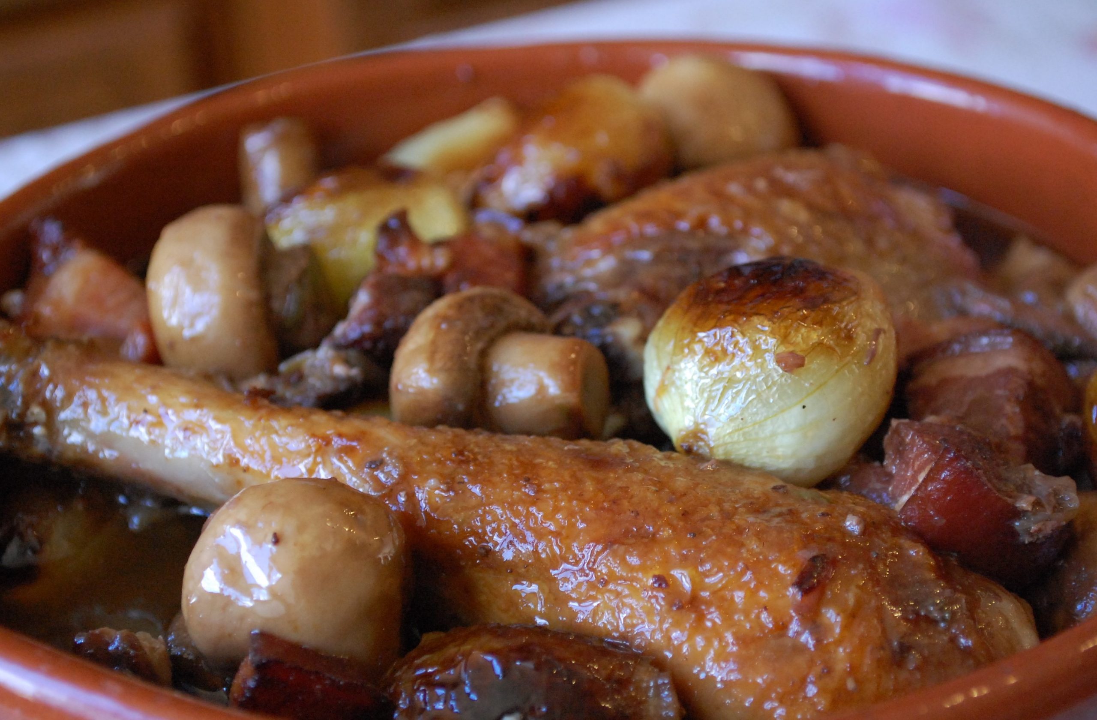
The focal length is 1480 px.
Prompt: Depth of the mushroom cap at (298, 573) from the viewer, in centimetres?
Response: 21.1 centimetres

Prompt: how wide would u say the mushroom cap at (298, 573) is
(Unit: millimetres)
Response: 32 millimetres

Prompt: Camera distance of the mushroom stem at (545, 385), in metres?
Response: 0.248 metres

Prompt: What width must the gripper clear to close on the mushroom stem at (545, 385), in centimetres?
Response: 1.7 centimetres

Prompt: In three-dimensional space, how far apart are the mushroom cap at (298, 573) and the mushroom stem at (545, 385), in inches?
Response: 2.3 inches

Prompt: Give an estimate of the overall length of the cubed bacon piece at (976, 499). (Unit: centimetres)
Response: 3.1 centimetres

